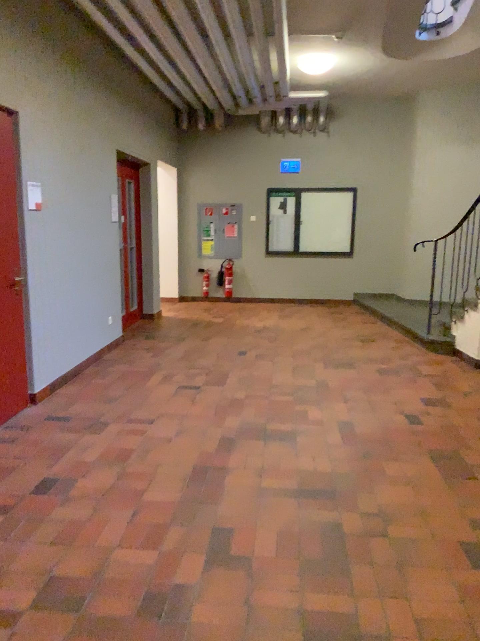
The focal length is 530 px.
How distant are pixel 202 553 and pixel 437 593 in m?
0.97

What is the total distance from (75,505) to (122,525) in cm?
33

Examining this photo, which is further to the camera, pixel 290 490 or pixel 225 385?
pixel 225 385

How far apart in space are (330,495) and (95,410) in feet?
6.59

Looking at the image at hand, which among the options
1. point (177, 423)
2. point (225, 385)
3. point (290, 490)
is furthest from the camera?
point (225, 385)

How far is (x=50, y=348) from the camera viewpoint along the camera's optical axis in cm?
444

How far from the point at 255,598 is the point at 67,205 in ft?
12.2

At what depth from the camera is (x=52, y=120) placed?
4398 millimetres

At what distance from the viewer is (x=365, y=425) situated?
3.83 m

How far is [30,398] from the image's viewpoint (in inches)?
162

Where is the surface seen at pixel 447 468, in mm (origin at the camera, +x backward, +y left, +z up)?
(-3156, -1238, -918)

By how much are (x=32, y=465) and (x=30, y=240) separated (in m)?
1.78

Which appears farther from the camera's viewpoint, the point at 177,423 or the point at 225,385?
the point at 225,385

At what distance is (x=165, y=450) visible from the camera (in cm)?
336

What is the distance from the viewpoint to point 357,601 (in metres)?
2.03

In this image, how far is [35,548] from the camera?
2.32m

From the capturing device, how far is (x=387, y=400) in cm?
437

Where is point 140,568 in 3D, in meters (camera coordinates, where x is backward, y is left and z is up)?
(-2.21, 0.41, -1.06)

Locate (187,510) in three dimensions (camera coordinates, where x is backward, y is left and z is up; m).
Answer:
(-2.66, 0.26, -0.98)

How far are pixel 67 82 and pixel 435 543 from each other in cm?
447

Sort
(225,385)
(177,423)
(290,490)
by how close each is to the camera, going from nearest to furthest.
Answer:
(290,490) < (177,423) < (225,385)

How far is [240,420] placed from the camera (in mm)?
3891
